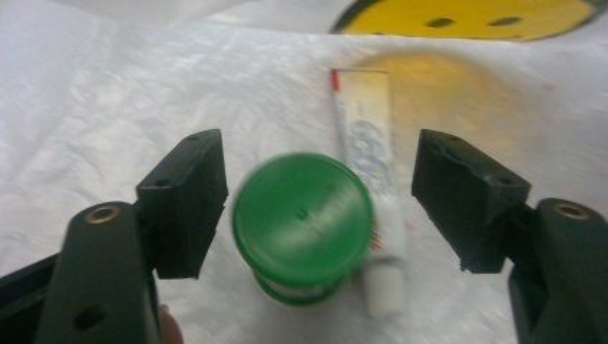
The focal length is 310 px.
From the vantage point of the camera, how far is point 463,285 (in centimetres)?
12.9

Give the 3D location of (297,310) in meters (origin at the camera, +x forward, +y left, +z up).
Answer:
(0.121, 0.003, -0.054)

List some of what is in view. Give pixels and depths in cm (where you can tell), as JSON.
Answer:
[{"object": "round disc", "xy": [465, 17], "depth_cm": 13.8}, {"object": "capped jar", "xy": [303, 221]}]

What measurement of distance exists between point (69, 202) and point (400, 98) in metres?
0.17

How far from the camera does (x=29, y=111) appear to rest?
0.525 ft

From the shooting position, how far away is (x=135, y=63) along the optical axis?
0.575 ft

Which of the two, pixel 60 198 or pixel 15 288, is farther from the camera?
pixel 60 198

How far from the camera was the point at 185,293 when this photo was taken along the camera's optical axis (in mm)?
121

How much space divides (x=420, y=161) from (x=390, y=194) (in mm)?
30

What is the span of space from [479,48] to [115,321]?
229 mm

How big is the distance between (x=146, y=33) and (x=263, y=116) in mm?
91

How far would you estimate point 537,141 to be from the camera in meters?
0.17

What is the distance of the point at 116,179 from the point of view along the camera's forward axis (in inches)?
5.67

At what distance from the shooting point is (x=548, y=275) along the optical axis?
0.06 metres

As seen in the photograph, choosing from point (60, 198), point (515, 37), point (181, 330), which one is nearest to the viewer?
point (181, 330)

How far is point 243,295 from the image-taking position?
12.2 cm

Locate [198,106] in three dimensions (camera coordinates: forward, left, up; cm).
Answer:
(16.6, 5.7, 3.5)

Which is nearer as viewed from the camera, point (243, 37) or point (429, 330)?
point (429, 330)
